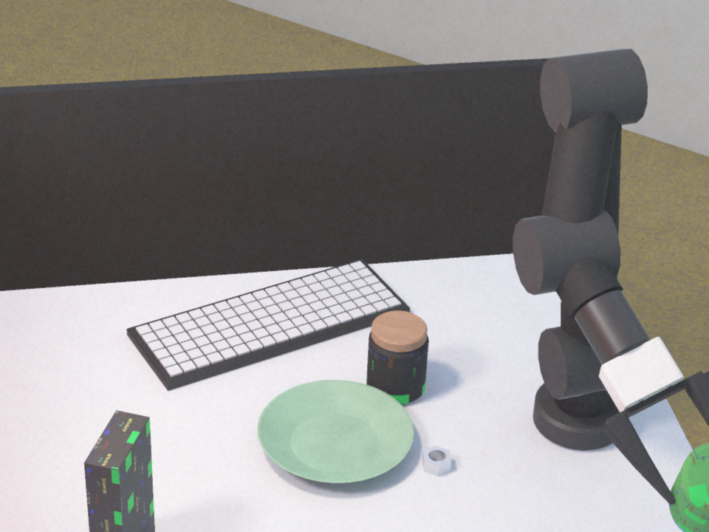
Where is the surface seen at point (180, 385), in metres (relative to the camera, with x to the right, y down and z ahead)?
(-0.220, 0.151, 2.062)

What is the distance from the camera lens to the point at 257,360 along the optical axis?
2.108m

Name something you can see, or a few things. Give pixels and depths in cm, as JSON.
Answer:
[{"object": "nut", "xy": [438, 456], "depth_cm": 196.7}, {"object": "keyboard", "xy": [264, 324], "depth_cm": 215.2}]

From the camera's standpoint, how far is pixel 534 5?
4.384m

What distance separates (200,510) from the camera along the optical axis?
1886 mm

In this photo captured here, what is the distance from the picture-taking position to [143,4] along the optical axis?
16.166 feet

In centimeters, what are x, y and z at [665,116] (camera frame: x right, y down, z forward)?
(82.7, -39.7, 432.8)

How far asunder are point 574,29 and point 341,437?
257.6 cm

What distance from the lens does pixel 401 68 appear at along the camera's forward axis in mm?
2405

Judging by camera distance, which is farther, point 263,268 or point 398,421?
point 263,268

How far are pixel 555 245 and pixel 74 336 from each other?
0.697 meters

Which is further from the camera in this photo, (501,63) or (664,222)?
(664,222)

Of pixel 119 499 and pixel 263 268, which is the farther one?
pixel 263 268

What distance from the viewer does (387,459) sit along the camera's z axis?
194.7cm

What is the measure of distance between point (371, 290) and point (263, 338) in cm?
18.3

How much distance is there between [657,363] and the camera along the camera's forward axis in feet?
5.763

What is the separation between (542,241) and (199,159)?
782 millimetres

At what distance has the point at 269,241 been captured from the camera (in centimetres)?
252.5
